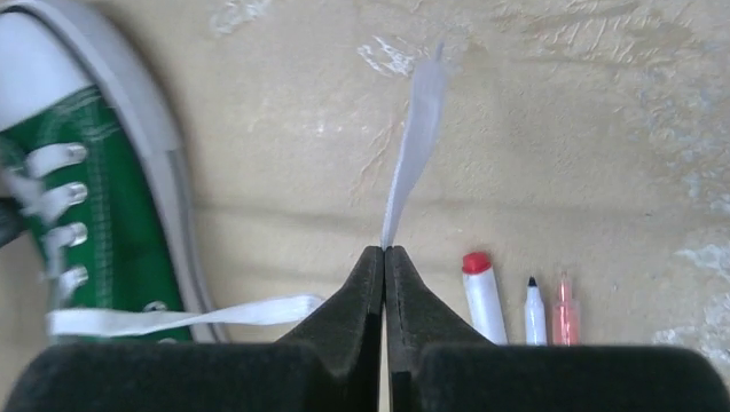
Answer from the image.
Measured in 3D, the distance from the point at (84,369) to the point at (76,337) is 8 in.
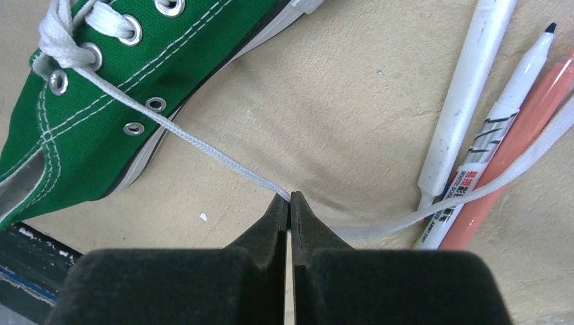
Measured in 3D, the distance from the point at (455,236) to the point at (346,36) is 4 in.
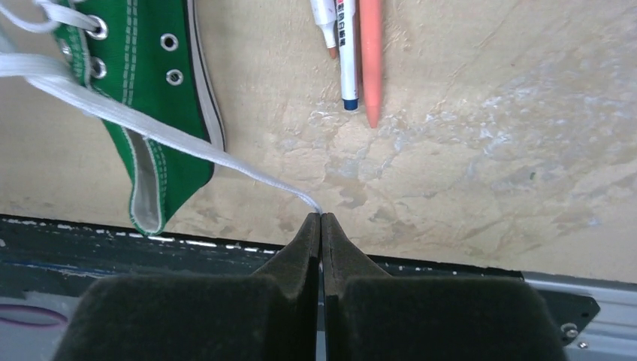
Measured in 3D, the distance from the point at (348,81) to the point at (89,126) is 8 in.
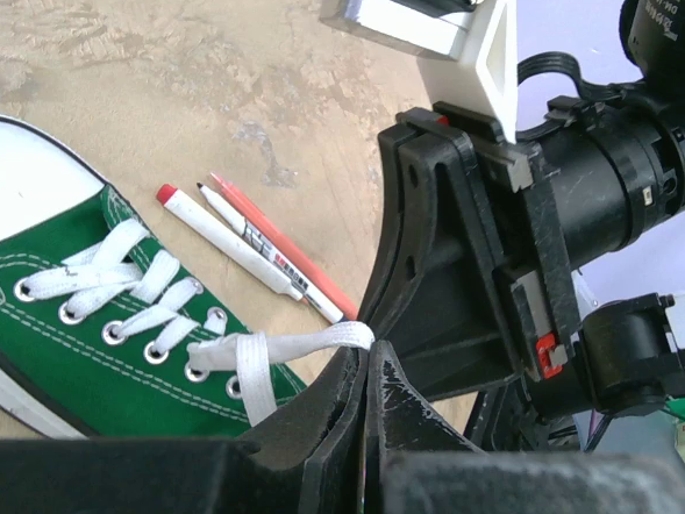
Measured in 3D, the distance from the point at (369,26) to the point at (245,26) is 12 in.
